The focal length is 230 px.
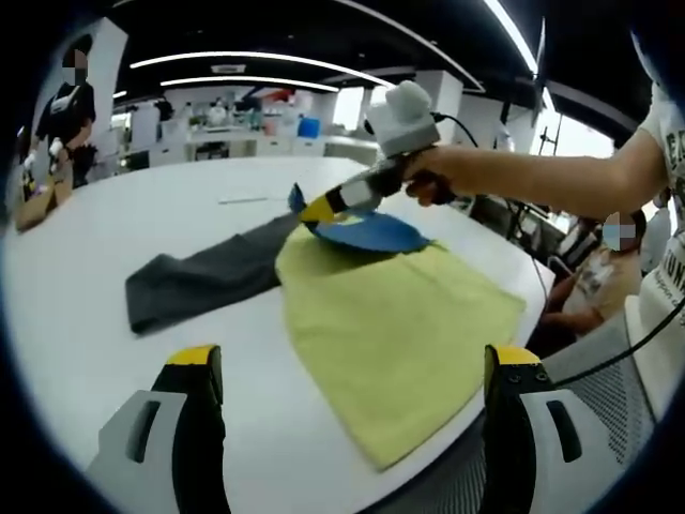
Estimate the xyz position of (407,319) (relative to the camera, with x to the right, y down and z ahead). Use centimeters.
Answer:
(6.7, 8.1, 26.1)

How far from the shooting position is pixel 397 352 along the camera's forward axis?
21.6 centimetres

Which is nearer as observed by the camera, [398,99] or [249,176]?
[398,99]

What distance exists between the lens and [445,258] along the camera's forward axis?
0.416 meters

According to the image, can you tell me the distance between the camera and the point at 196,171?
0.668 metres

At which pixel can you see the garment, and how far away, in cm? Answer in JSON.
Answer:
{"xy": [396, 320], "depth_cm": 25.8}

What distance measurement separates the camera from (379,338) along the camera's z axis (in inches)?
9.05

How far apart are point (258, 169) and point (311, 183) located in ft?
0.835

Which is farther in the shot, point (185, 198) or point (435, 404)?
point (185, 198)

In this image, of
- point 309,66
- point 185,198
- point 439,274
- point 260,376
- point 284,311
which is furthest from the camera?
point 309,66

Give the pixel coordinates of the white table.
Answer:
(75,320)

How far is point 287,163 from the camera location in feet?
2.999

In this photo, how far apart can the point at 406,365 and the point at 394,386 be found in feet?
0.093

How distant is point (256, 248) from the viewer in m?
0.326

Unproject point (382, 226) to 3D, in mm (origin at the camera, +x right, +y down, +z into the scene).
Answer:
(64, -54, 469)

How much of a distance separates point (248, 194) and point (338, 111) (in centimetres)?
668.5

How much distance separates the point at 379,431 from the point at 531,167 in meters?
0.294

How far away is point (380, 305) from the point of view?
0.903 ft

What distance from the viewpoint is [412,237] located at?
17.52 inches
